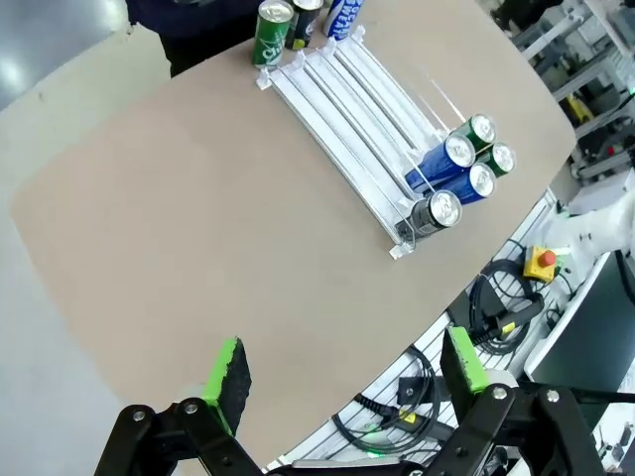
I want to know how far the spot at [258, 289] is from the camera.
0.523 meters

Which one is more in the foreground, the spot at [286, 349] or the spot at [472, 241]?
the spot at [286, 349]

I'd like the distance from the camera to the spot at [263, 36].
0.482 meters

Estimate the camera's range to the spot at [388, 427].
0.670 meters

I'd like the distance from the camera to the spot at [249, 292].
0.519 meters

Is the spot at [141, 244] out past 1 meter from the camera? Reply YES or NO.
NO

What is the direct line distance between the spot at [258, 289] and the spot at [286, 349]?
0.100 meters

